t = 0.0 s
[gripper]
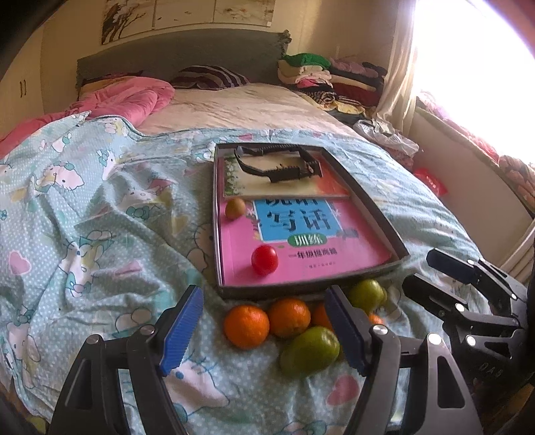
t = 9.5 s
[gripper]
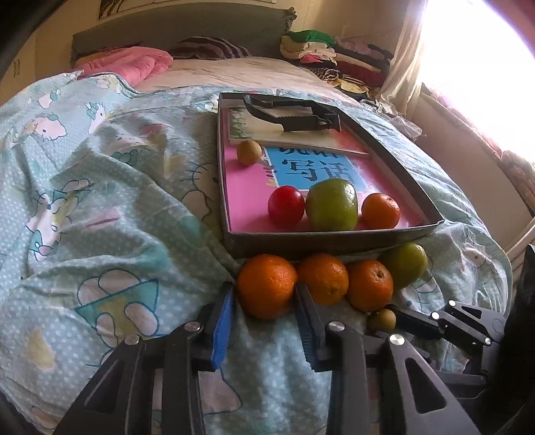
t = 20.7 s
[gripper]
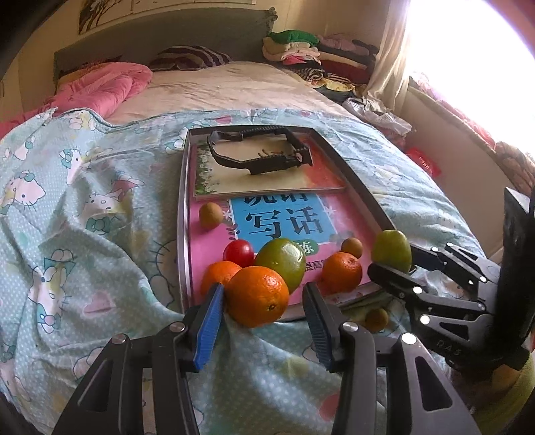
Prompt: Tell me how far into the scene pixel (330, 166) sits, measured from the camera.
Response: 29.7 cm, roughly.

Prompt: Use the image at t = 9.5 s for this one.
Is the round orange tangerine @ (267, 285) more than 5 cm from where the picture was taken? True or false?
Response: true

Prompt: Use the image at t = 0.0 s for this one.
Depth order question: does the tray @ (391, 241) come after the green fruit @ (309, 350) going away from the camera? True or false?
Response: true

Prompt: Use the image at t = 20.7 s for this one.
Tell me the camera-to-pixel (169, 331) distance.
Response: Depth: 7.3 cm.

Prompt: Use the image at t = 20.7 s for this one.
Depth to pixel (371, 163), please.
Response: It's about 35.3 cm away.

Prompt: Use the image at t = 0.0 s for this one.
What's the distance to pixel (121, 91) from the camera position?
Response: Around 78.4 cm.

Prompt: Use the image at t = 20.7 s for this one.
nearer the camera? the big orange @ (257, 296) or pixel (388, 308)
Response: Looks like the big orange @ (257, 296).

